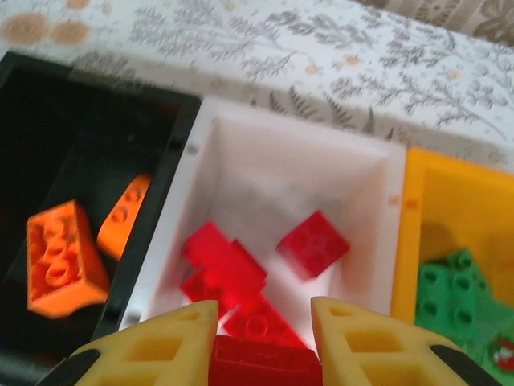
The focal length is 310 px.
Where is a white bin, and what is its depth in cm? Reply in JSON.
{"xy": [258, 169], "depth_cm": 23.1}
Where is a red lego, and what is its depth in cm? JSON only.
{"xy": [313, 245], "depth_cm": 19.3}
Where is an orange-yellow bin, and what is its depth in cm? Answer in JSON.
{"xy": [458, 204], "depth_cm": 20.2}
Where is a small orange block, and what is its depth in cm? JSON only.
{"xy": [67, 275], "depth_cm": 18.5}
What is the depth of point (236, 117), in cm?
17.7
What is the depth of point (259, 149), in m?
0.20
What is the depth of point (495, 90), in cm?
29.4
